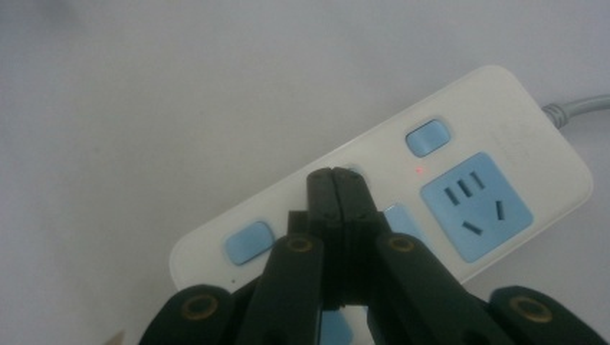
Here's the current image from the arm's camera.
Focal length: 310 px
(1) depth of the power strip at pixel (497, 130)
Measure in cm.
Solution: Close to 13.0 cm.
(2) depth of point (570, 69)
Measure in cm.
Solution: Close to 16.8 cm.
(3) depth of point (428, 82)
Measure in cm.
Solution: Close to 16.5 cm.
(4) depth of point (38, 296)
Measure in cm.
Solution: Close to 14.3 cm.
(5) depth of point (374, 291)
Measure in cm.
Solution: Close to 7.4 cm.
